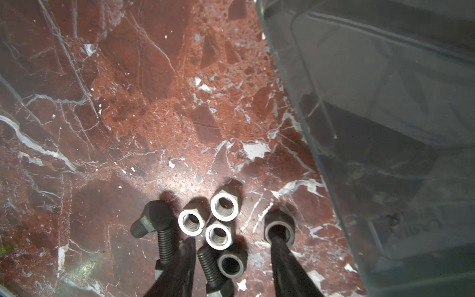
Quick check: is the black nut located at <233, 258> more than 7 centimetres wide? Answer in JSON.
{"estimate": false}
The location of the black nut located at <233, 258>: how do I move the black screw located at <206, 254> there, using the camera's left/right, up/down and forward/back? Measure in cm. Use signs: + is right and down and forward. Answer in JSON.
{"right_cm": 2.3, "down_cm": 0.0, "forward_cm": -0.5}
